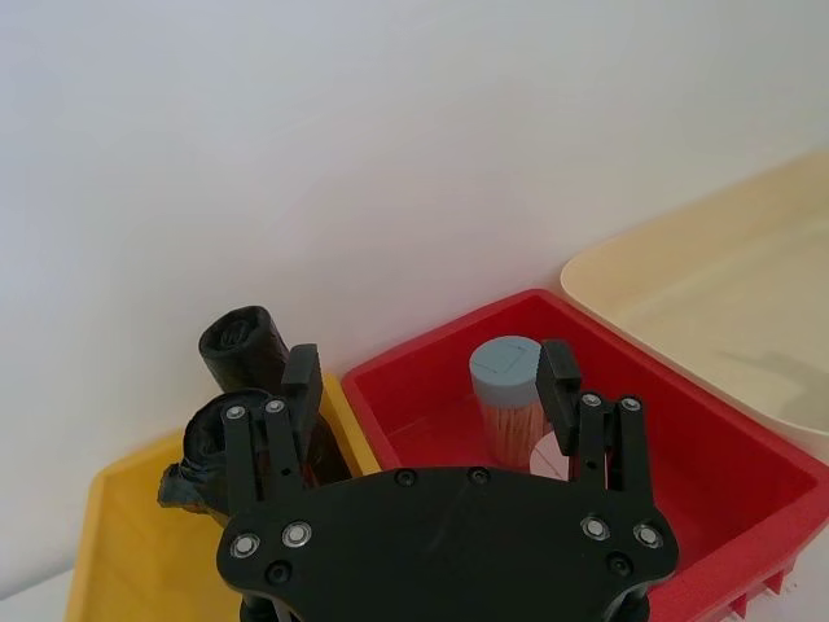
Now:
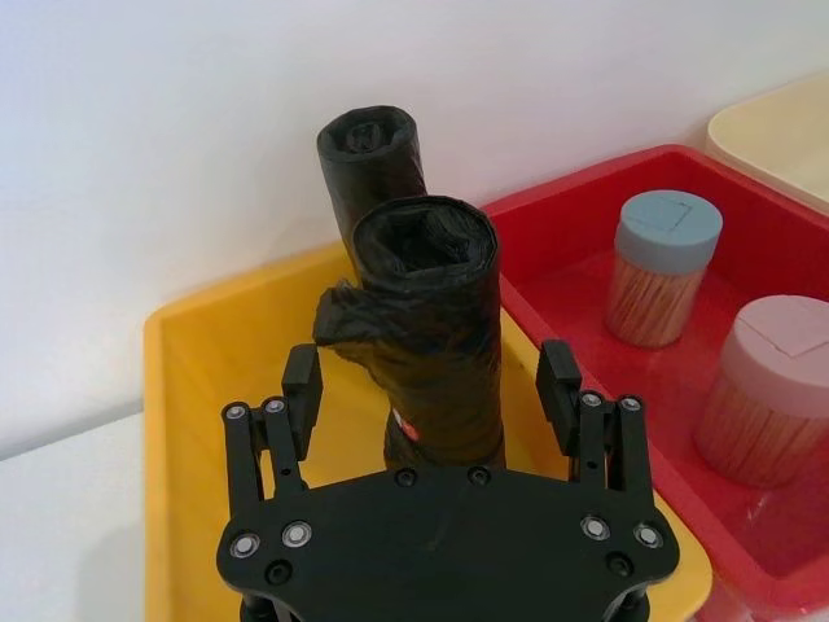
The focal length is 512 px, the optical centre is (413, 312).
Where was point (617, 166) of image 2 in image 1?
[488, 312]
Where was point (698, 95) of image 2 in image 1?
[551, 248]
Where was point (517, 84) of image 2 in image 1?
[384, 264]
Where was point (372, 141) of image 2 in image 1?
[239, 338]
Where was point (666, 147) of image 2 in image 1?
[530, 291]
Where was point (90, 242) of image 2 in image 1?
[46, 421]
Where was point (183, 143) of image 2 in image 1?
[116, 341]
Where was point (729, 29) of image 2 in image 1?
[561, 200]
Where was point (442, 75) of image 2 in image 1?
[318, 267]
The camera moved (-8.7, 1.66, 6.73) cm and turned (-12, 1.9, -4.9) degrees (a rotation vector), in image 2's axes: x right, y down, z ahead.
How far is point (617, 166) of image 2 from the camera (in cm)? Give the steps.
Same point in image 1: (488, 312)
Lens distortion: small
Corrected for the turn = (488, 312) rotated by (12, -1.9, 4.9) degrees = (476, 209)
Shift in x = 476 − 617 = -141 px
Pixels from centre = 476 − 413 = 63 px
Depth = (focal length × move right − pixels from centre × move ahead) ÷ shift = (512 × (-8.7) − 63 × 6.73) ÷ (-141) = (-4454.4 − 423.99) ÷ (-141) = -4878.39 ÷ (-141) = 34.6 cm
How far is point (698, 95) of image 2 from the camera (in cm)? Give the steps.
Same point in image 1: (551, 248)
Lens distortion: small
Corrected for the turn = (551, 248) rotated by (12, -1.9, 4.9) degrees = (549, 148)
Shift in x = 549 − 698 = -149 px
Pixels from centre = 549 − 413 = 136 px
Depth = (focal length × move right − pixels from centre × move ahead) ÷ shift = (512 × (-8.7) − 136 × 6.73) ÷ (-149) = (-4454.4 − 915.28) ÷ (-149) = -5369.68 ÷ (-149) = 36.0 cm
